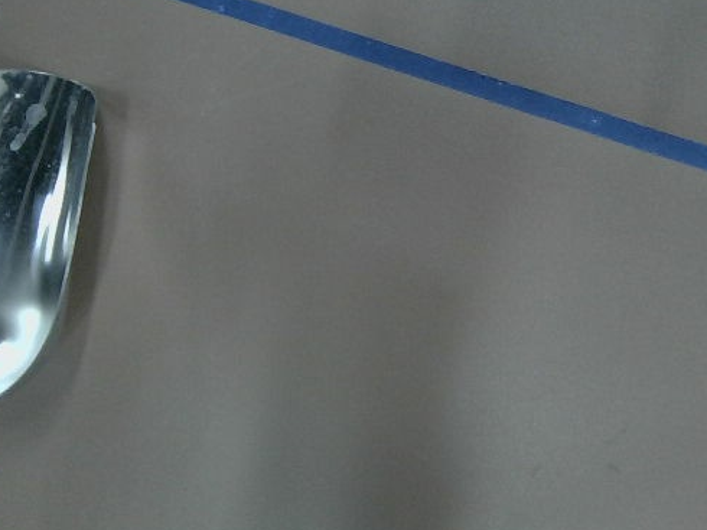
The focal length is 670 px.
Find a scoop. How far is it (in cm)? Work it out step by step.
Location: (25, 123)
Edge pixels: (26, 71), (26, 370)
Size in the image = 370 - 71 = 299 px
Real size ~ 13.1 cm
Distance from the camera = focal length * real size / size in the image = 670 * 13.1 / 299 = 29.4 cm
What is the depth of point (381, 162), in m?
0.292
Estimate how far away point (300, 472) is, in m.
0.301
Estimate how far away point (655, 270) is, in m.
0.283
